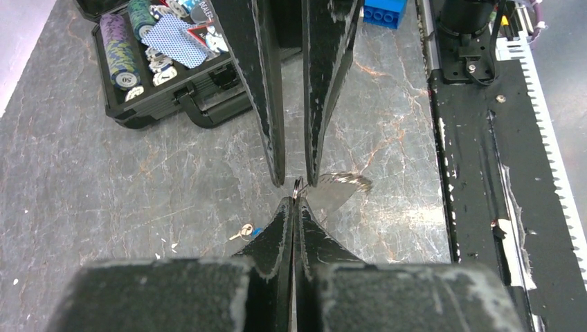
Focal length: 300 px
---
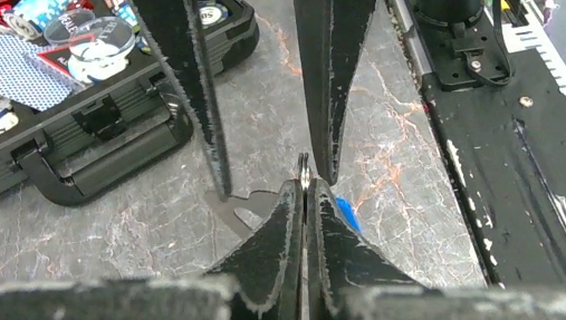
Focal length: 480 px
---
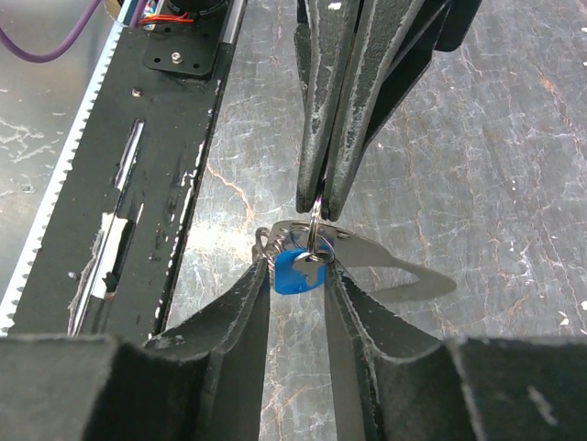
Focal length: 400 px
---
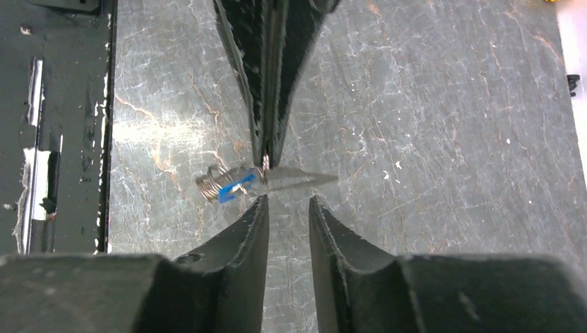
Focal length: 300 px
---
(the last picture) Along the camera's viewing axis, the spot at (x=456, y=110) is 17.4 in out.
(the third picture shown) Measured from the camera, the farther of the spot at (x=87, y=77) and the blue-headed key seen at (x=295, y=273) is the spot at (x=87, y=77).
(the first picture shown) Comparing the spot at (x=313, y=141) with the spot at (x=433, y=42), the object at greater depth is the spot at (x=433, y=42).
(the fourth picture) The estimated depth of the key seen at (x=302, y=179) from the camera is 14.5 in.
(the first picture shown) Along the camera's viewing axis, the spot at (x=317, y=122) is 4.9 in out.
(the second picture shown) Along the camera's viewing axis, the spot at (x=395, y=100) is 17.0 in out.
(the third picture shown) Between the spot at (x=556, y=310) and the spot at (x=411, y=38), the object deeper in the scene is the spot at (x=556, y=310).
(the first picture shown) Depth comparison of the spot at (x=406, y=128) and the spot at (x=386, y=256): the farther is the spot at (x=406, y=128).
